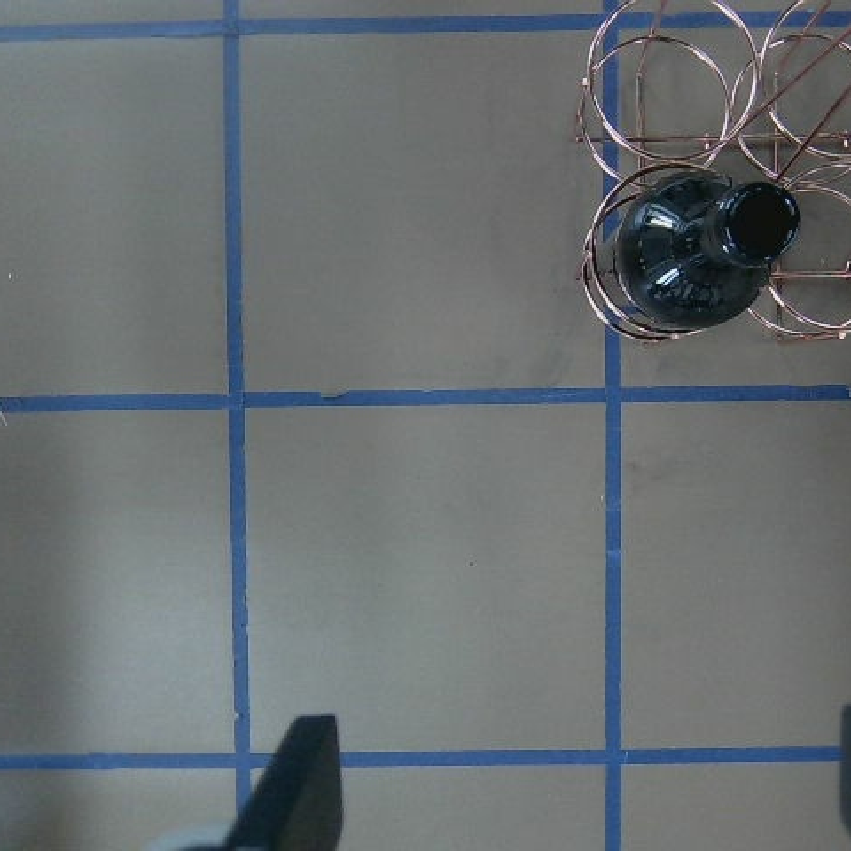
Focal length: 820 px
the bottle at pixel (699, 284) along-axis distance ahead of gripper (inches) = 8.1
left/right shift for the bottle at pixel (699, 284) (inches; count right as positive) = 2.5
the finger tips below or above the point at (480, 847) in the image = above
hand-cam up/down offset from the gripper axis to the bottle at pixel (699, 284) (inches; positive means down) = -3.8
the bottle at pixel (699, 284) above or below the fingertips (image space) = above
